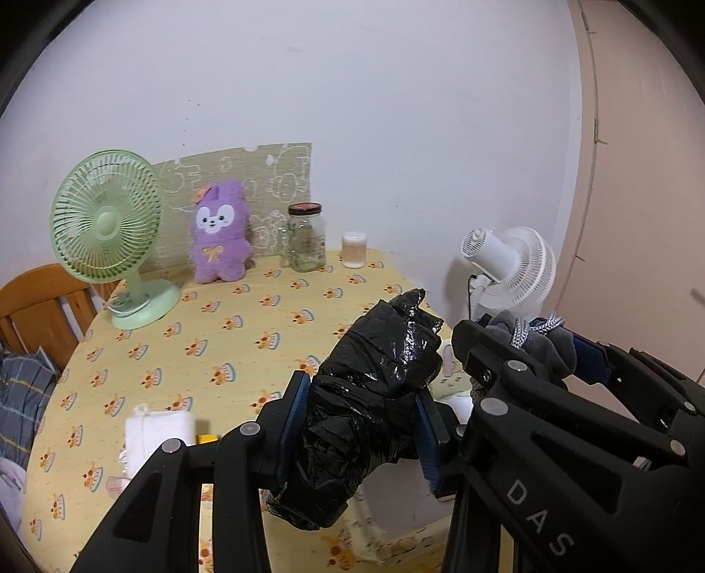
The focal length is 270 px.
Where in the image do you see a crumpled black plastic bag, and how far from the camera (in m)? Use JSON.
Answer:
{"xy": [370, 392], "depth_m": 0.093}

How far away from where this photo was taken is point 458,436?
6.6 cm

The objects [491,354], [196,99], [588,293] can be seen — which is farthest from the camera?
[588,293]

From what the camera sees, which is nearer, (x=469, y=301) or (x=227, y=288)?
(x=227, y=288)

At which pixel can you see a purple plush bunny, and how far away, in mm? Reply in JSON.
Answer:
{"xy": [220, 234], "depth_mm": 490}

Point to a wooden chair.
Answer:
(40, 309)

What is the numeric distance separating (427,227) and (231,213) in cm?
52.2

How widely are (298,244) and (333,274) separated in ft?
0.319

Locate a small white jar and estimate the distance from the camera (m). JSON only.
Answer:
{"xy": [354, 251], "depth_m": 0.585}

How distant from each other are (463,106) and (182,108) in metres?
0.717

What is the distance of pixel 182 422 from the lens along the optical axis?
0.197 meters

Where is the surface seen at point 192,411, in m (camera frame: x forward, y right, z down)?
(0.264, -0.194, 0.122)

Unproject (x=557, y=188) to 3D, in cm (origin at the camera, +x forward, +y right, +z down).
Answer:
(78.0, 80.4, -47.5)

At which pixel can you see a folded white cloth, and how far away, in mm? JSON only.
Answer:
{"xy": [154, 430], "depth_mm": 184}

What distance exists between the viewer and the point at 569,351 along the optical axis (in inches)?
3.87

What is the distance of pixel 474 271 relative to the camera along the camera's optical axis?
34.46 inches

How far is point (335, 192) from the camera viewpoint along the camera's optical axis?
0.616 metres

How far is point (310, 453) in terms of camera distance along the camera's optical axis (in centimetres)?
7.6

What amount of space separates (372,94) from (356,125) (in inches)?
3.77

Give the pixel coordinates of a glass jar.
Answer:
[306,238]

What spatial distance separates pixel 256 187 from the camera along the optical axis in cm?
55.3

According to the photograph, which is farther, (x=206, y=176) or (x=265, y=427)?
(x=206, y=176)

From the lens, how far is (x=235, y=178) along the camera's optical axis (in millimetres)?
525
